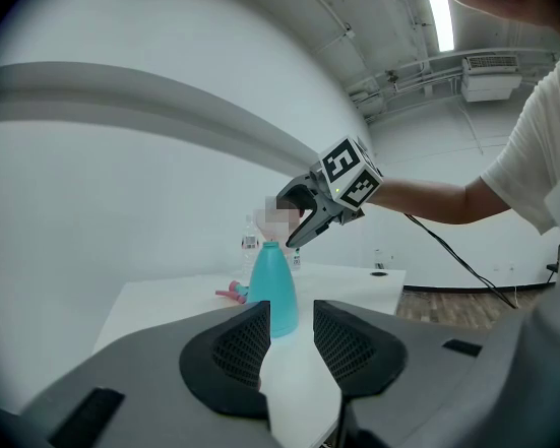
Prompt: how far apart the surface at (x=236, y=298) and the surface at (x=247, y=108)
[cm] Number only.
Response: 75.1

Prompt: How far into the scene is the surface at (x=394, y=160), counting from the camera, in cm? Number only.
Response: 205.5

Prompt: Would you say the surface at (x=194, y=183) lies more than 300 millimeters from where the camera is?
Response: yes

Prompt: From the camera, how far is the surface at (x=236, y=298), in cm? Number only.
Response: 32.4

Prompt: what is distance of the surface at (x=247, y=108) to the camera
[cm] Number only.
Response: 60.2

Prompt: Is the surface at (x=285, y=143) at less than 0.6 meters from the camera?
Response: no

